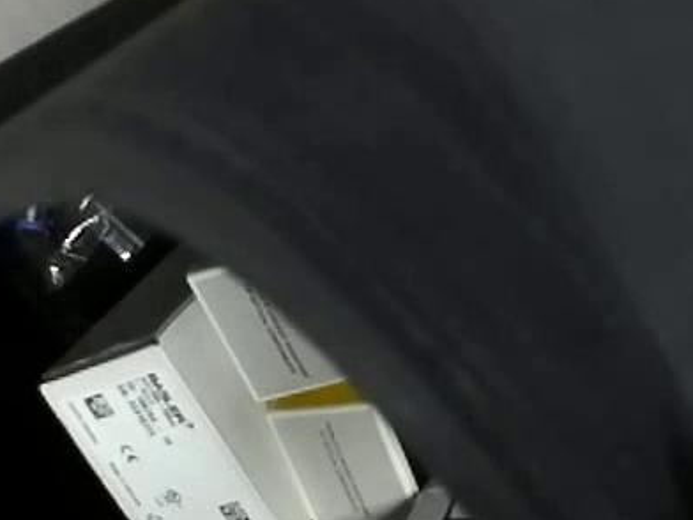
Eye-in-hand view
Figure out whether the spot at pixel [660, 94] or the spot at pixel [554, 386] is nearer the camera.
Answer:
spot at pixel [554, 386]
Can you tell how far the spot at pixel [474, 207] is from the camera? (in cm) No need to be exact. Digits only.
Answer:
16
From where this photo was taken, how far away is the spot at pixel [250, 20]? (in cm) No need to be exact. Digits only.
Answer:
15
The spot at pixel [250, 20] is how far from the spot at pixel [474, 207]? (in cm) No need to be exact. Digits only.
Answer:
4
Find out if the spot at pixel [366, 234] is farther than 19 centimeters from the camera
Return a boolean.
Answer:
False
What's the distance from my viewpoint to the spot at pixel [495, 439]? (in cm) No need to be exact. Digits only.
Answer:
15
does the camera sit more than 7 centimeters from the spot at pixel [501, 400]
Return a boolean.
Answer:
True
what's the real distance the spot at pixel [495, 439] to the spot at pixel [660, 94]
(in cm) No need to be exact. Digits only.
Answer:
8
